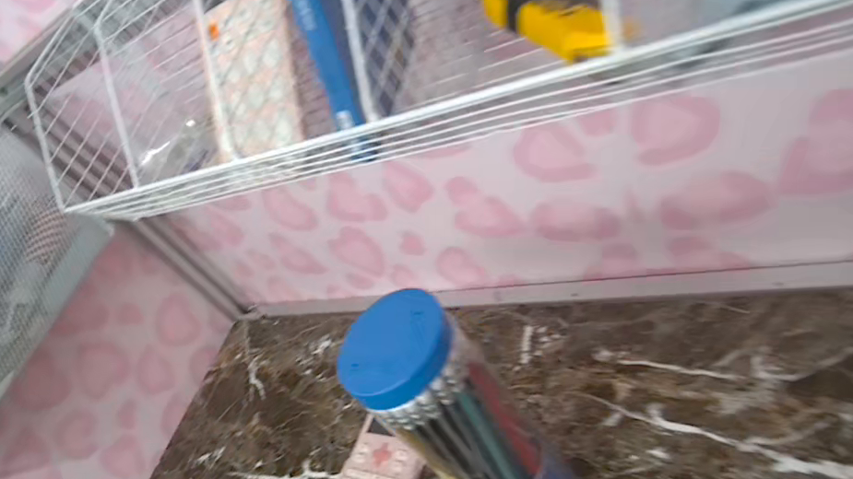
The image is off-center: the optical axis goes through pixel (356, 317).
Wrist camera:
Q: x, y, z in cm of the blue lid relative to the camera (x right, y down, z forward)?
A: (2.2, 0.9, 33.0)
